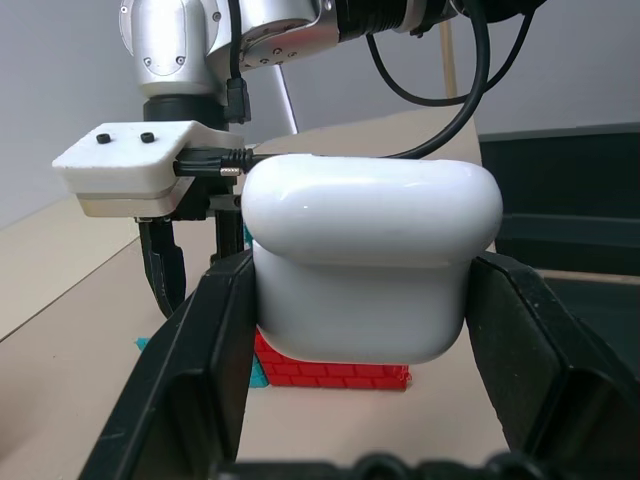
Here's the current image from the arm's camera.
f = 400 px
Q1. What's nearer the camera in this picture, point 125,340 or point 570,450?
A1. point 570,450

Q2. How far does the camera sit from point 347,311 (centimetres)? Round it. Number only.
A2. 9

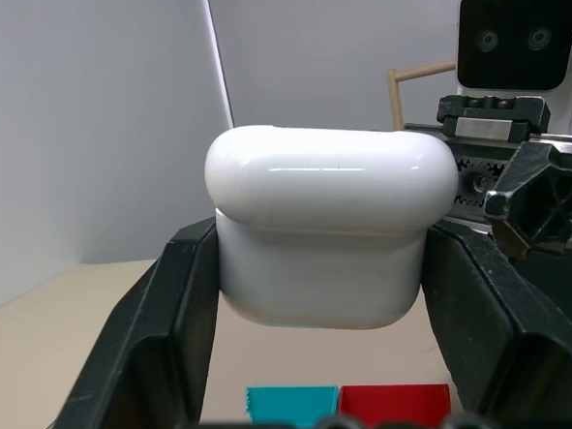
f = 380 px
Q3. What's nearer the camera in this picture, point 561,351 or point 299,294?
A3. point 561,351

Q4. How far does the camera sit from point 298,314 (centimetres)? Round it. Number only.
A4. 9

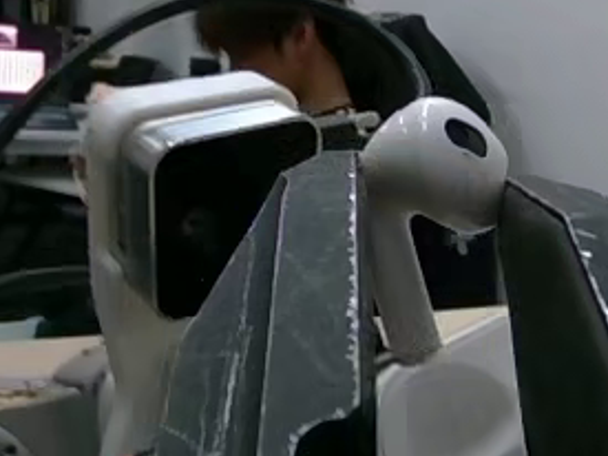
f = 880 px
Q5. What's nearer the camera in this picture, point 133,315 or point 51,421?
A5. point 133,315

Q6. How far does the camera sit from point 527,333 (centimetres)? Round it. Number only.
A6. 9

